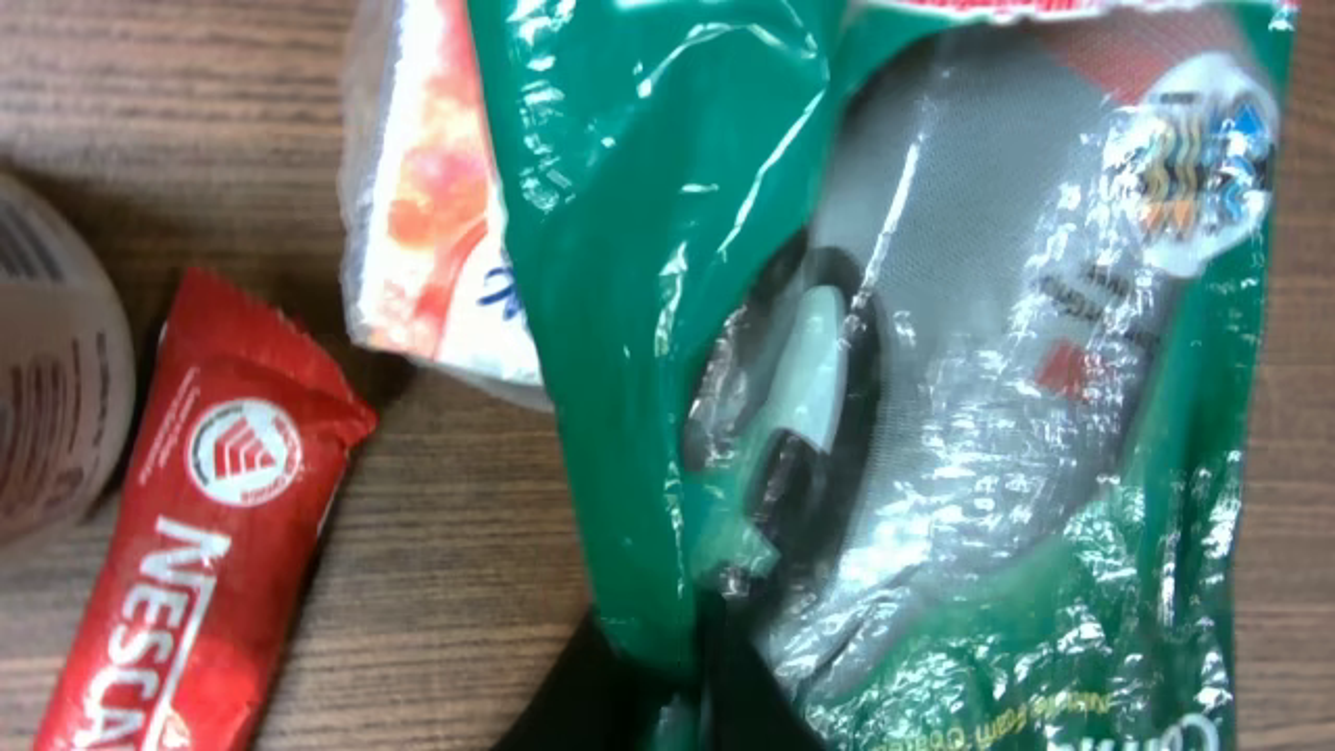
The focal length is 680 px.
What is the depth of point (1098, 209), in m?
0.120
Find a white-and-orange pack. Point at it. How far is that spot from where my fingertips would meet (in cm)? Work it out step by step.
Where the fingertips would meet: at (659, 621), depth ~ 9.5 cm
White-and-orange pack: at (426, 209), depth ~ 8.3 cm
Forward = object depth - fingertip depth = 8.3 - 9.5 = -1.2 cm
Right of the fingertips ~ -2.9 cm
Down from the fingertips ~ -5.5 cm
Straight-line distance = sqrt(forward**2 + right**2 + down**2) = sqrt((-1.2)**2 + (-2.9)**2 + (-5.5)**2) = 6.3 cm
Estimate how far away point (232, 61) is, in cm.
10.4
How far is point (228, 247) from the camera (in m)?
0.106
